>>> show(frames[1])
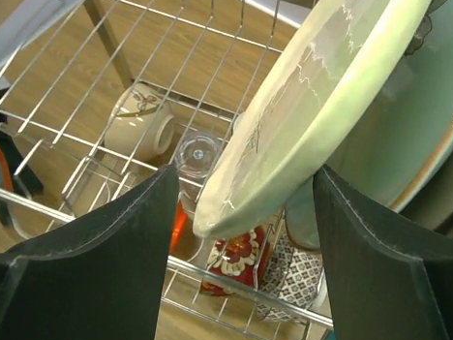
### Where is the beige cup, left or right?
Left.

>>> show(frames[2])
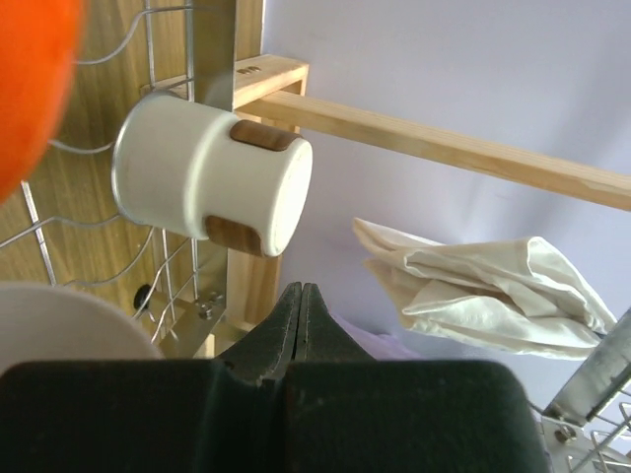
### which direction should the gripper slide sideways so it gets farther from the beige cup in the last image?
Right.

